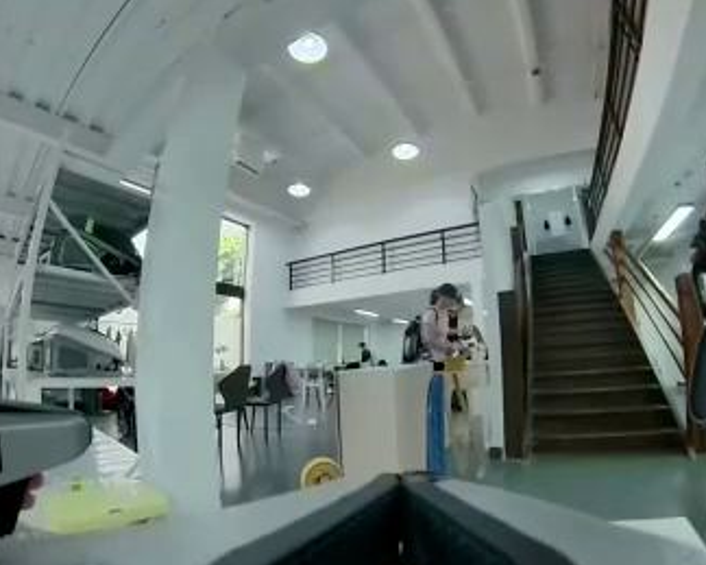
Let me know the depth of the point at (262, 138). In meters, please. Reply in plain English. Looks like 7.31 m.
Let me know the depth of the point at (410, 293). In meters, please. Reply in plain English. Looks like 7.62 m.
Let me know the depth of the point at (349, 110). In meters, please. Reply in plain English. Looks like 7.09 m.
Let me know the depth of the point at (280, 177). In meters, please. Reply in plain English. Looks like 9.24 m.
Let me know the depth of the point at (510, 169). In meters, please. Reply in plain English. Looks like 6.87 m.
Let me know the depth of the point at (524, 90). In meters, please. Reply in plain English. Looks like 6.25 m.
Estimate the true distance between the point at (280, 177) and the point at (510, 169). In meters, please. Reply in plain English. It's about 6.14 m.
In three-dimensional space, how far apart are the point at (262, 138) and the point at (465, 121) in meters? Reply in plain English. They're about 4.84 m apart.
